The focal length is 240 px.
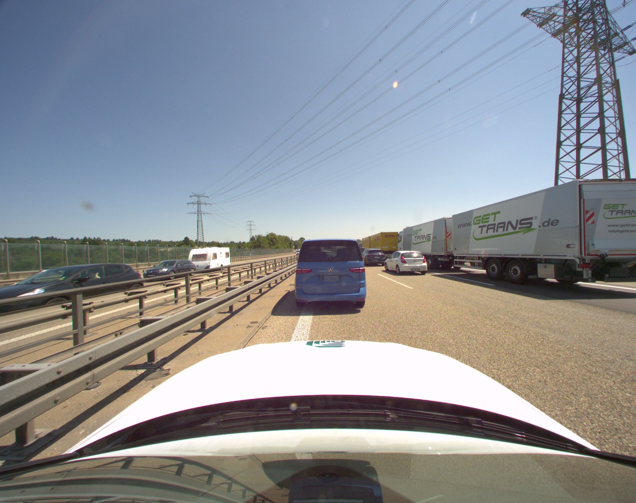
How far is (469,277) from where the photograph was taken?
1278cm

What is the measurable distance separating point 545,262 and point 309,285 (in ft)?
31.1

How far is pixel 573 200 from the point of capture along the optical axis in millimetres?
7408

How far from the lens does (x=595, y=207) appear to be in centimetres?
751

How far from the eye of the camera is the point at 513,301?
22.5 feet

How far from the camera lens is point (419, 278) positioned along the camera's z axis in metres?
12.5

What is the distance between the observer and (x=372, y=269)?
62.9ft

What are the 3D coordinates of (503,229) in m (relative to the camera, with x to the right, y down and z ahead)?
(8.12, -0.90, 10.67)

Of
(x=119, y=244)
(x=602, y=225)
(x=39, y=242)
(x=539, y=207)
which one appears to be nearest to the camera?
(x=602, y=225)

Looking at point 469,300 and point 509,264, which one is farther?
point 509,264

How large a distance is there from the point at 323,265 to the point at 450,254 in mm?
13989

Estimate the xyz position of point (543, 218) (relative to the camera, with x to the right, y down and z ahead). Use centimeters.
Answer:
(810, -115, 872)

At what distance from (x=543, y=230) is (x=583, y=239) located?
1328 millimetres

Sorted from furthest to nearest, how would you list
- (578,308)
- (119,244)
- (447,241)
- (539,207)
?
(119,244)
(447,241)
(539,207)
(578,308)

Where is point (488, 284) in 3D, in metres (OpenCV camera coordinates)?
(7.02, 1.44, 10.05)

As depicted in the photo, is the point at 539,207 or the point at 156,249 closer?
the point at 539,207

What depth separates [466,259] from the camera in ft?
47.4

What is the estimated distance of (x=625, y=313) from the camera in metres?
5.32

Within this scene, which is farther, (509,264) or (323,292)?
(509,264)

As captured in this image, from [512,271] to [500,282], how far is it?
0.65 metres

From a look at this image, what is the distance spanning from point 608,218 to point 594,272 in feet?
5.64

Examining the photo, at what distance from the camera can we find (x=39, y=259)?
20000 millimetres

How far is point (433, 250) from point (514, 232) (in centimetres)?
757
